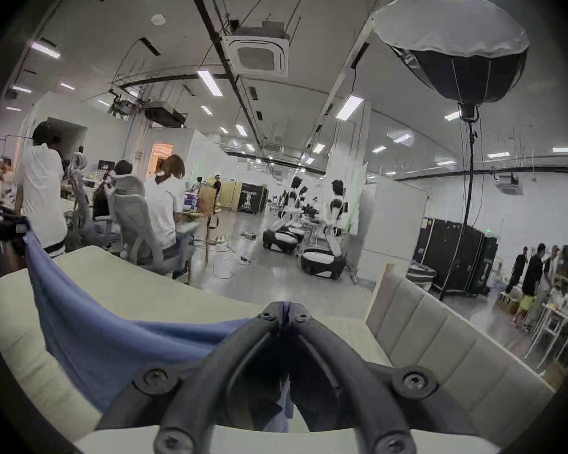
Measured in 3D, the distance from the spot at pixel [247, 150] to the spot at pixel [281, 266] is 6.53 meters.
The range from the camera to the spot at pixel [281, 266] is 2.89 meters.
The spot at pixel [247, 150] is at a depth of 7.71 meters.
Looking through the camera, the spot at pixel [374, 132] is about 5.83 meters away.
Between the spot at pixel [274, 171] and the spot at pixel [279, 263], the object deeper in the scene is the spot at pixel [274, 171].
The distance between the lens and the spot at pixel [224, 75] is 3.11 meters.
